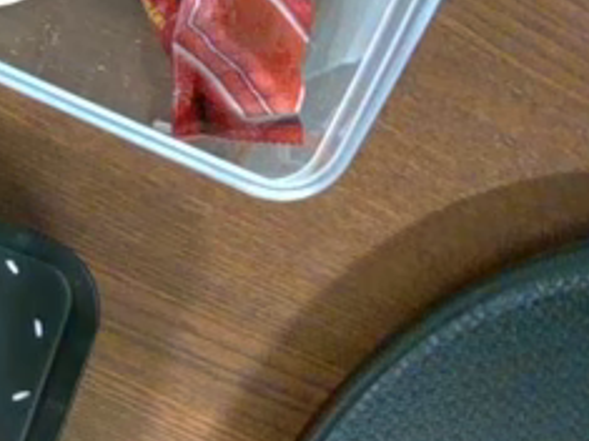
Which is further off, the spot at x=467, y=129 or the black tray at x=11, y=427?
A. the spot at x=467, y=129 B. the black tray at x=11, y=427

A. the spot at x=467, y=129

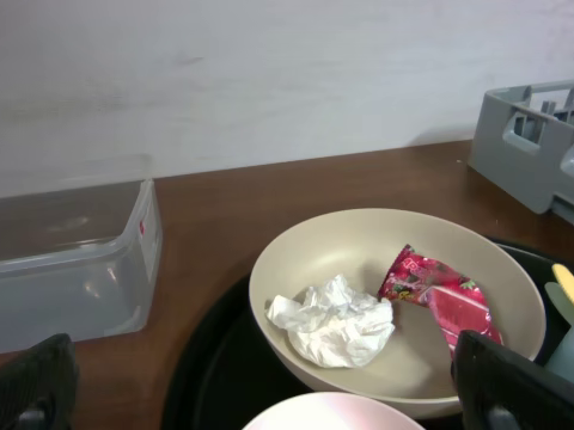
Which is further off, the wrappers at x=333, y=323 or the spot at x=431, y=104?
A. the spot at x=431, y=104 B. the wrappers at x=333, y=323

A. the spot at x=431, y=104

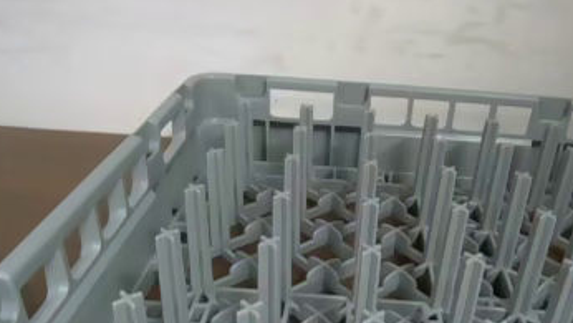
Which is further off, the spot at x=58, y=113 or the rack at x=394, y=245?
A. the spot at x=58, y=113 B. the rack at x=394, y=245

A. the spot at x=58, y=113

